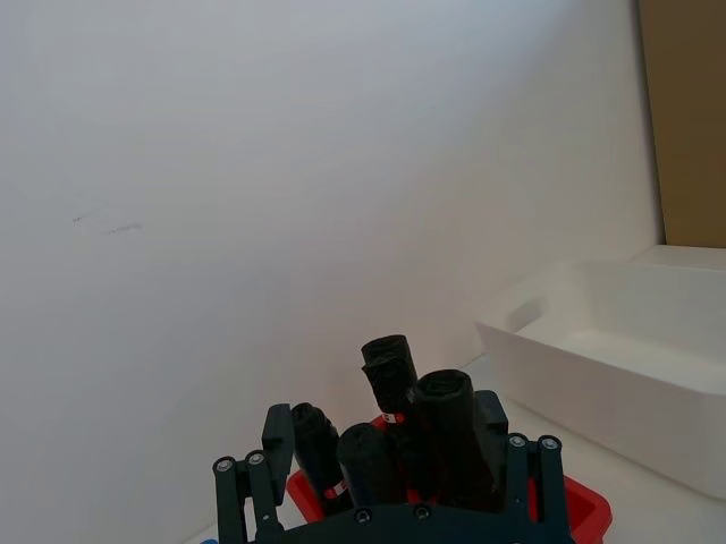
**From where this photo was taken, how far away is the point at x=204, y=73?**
478 mm

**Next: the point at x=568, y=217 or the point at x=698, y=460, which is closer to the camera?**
The point at x=698, y=460

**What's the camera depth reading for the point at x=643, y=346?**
570 mm

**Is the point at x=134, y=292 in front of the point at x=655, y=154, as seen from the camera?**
Yep

